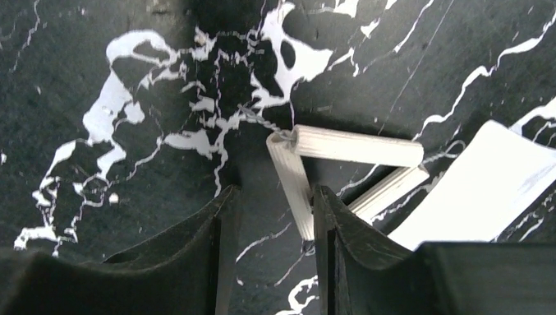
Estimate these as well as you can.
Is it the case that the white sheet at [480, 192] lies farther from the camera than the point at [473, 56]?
Yes
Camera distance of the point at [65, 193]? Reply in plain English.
The point at [65, 193] appears at a camera distance of 6 in.
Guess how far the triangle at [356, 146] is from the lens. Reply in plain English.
The depth at the triangle at [356, 146] is 5 in.
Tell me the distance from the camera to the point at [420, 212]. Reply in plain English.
As far as I can tell, the point at [420, 212] is 7 in from the camera.
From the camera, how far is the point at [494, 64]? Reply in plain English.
The point at [494, 64] sits 5 in from the camera.
